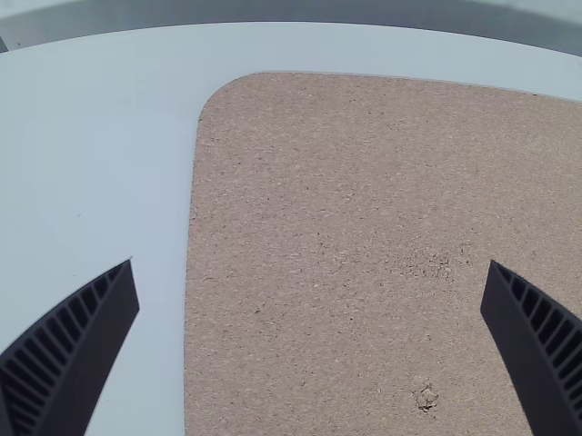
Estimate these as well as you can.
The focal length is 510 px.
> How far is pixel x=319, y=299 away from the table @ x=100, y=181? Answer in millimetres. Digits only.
139
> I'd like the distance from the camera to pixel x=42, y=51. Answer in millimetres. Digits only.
287
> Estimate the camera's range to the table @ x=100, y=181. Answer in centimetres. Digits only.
26.0
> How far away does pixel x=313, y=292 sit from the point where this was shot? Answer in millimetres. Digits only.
248
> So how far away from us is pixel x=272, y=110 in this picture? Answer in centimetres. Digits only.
28.1
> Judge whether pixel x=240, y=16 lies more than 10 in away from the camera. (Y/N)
Y
